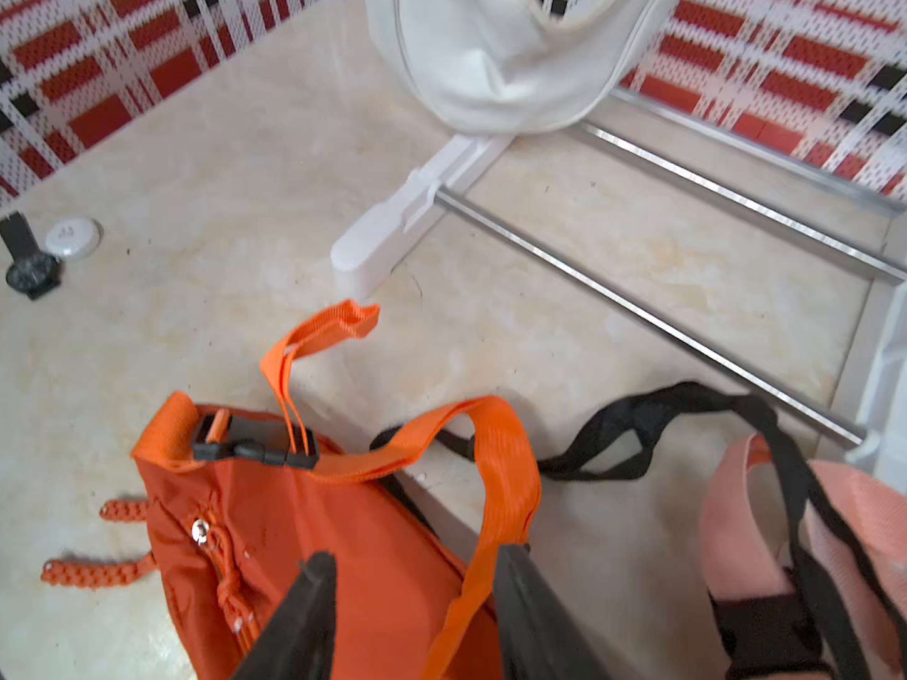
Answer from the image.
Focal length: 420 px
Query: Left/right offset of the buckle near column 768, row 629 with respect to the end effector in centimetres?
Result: 16.6cm right
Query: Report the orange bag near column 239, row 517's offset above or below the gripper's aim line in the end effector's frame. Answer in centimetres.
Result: 9.7cm down
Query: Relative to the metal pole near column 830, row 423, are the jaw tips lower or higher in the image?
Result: Lower
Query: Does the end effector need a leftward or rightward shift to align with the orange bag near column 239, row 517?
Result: Left
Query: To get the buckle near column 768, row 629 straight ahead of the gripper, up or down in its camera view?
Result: Down
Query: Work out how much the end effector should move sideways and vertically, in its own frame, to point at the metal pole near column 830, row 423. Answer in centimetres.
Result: 28.0cm right and 8.2cm down
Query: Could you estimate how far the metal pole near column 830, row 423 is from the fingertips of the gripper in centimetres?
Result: 33.8cm
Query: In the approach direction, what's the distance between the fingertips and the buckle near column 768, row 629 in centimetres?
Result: 6.0cm
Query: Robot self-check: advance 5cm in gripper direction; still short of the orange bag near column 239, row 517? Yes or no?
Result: Yes
